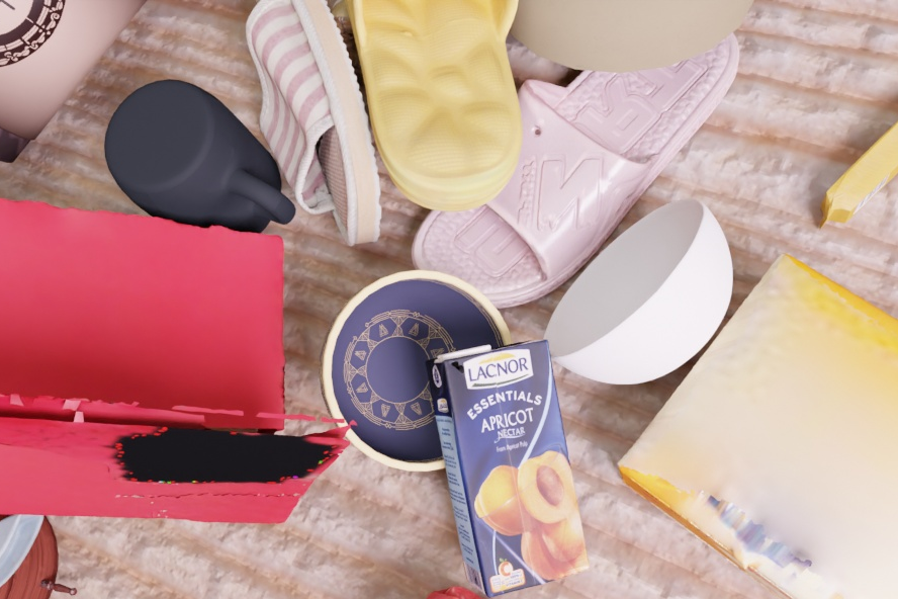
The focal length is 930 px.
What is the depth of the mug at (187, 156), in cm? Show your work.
Edge pixels: (125, 98), (260, 232)
Physical size: about 12.2 cm
Size in pixels = sqrt((260 - 125)^2 + (232 - 98)^2) = 190 px
Distance from the camera = focal length * physical size / size in pixels = 930 * 12.2 / 190 = 59.7 cm
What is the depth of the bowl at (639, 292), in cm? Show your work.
Edge pixels: (563, 367), (714, 216)
Physical size: about 11.7 cm
Size in pixels = sqrt((714 - 563)^2 + (367 - 216)^2) = 214 px
Distance from the camera = focal length * physical size / size in pixels = 930 * 11.7 / 214 = 50.8 cm
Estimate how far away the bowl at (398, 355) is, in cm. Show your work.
Edge pixels: (453, 276), (360, 451)
Physical size: about 11.6 cm
Size in pixels = sqrt((453 - 360)^2 + (451 - 276)^2) = 198 px
Distance from the camera = focal length * physical size / size in pixels = 930 * 11.6 / 198 = 54.5 cm
